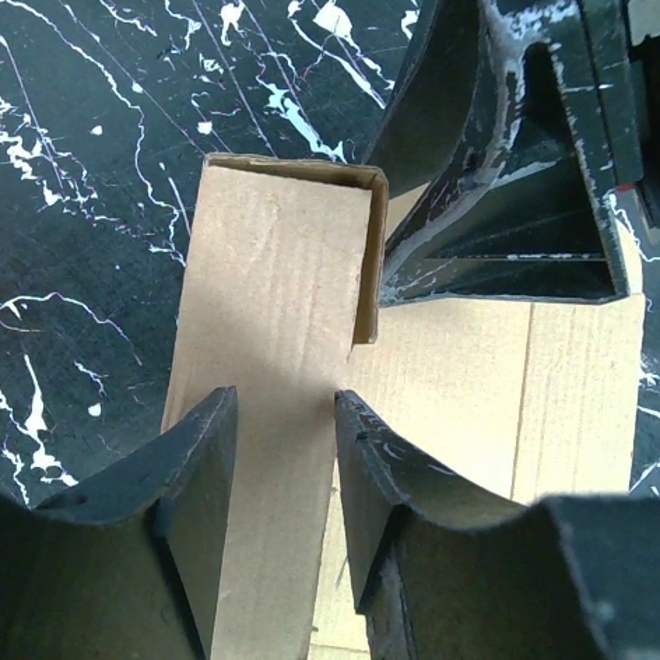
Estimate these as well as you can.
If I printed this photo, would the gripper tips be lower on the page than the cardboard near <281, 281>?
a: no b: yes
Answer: b: yes
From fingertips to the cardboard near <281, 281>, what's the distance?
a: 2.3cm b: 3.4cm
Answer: b: 3.4cm
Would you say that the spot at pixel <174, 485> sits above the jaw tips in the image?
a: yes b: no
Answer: b: no
